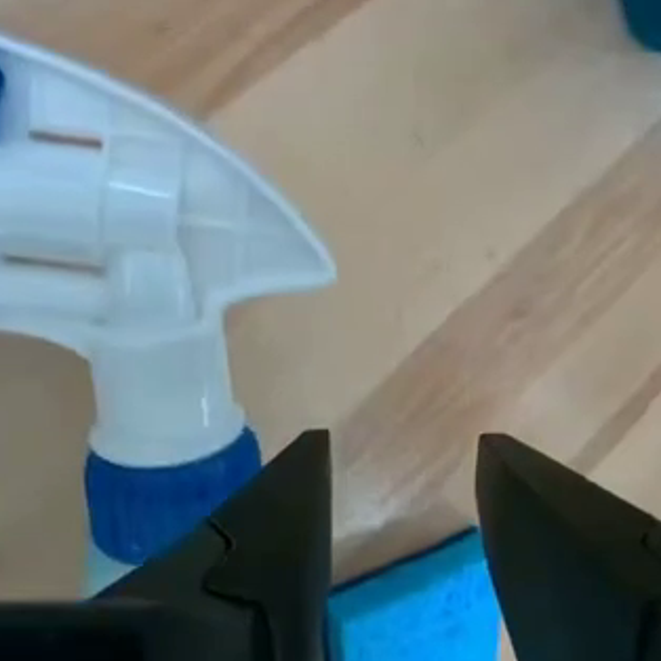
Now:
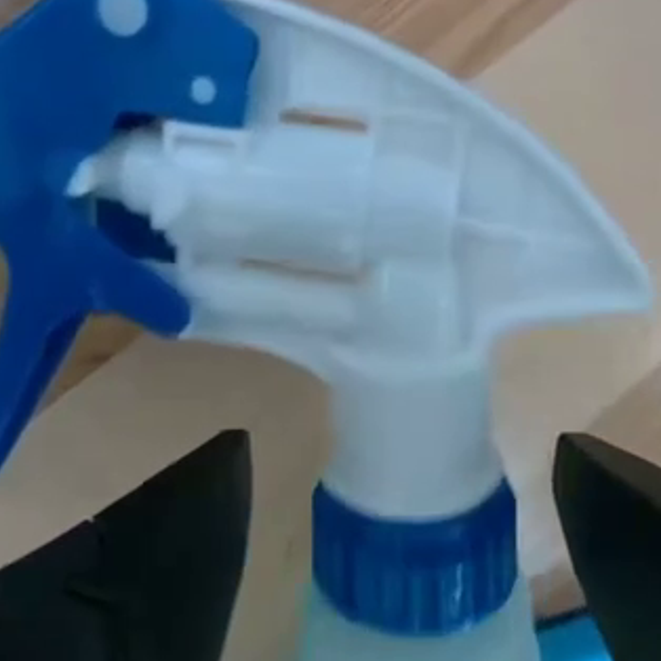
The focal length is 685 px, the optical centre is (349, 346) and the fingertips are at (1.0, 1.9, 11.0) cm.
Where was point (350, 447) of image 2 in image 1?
[109, 409]
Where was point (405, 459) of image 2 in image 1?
[157, 413]
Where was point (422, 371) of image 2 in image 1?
[162, 337]
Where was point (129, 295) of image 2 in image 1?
out of view
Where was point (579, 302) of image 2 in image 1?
[281, 279]
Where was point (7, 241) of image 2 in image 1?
out of view
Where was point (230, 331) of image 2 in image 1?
out of view
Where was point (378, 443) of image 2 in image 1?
[136, 406]
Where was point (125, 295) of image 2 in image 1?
out of view
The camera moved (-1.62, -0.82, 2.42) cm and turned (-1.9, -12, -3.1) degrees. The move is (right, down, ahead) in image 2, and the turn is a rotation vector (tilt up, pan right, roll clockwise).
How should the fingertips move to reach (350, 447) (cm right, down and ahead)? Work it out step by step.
In image 1: (109, 409)
Lens distortion: small
Corrected for the turn = (109, 409) rotated by (1.9, 12, 3.1) degrees = (259, 375)
Disparity in x = 259 − 350 = -91 px
Pixels from centre = 259 − 349 = -90 px
Depth = (focal length × move right − pixels from centre × move ahead) / disparity = (685 × (-1.62) − (-90) × 2.42) / (-91) = (-1109.7 − (-217.8)) / (-91) = -891.9 / (-91) = 9.8 cm
Right of the camera = (x − centre x) × depth / focal length = (350 − 349) × 9.8 / 685 = 0.0 cm
Down from the camera = (y − centre y) × depth / focal length = (447 − 346) × 9.8 / 685 = 1.4 cm
From the fingertips = (right, down, depth) − fingertips = (0.0, 1.4, 9.8) − (1.0, 1.9, 11.0) = (-1.0, -0.5, -1.2) cm
Between the fingers? yes
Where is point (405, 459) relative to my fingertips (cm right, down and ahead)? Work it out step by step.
In image 1: (157, 413)
Lens distortion: small
Corrected for the turn = (157, 413) rotated by (1.9, 12, 3.1) degrees = (303, 382)
Disparity in x = 303 − 405 = -102 px
Pixels from centre = 303 − 349 = -46 px
Depth = (focal length × move right − pixels from centre × move ahead) / disparity = (685 × (-1.62) − (-46) × 2.42) / (-102) = (-1109.7 − (-111.32)) / (-102) = -998.38 / (-102) = 9.8 cm
Right of the camera = (x − centre x) × depth / focal length = (405 − 349) × 9.8 / 685 = 0.8 cm
Down from the camera = (y − centre y) × depth / focal length = (459 − 346) × 9.8 / 685 = 1.6 cm
From the fingertips = (right, down, depth) − fingertips = (0.8, 1.6, 9.8) − (1.0, 1.9, 11.0) = (-0.2, -0.3, -1.2) cm
Between the fingers? yes
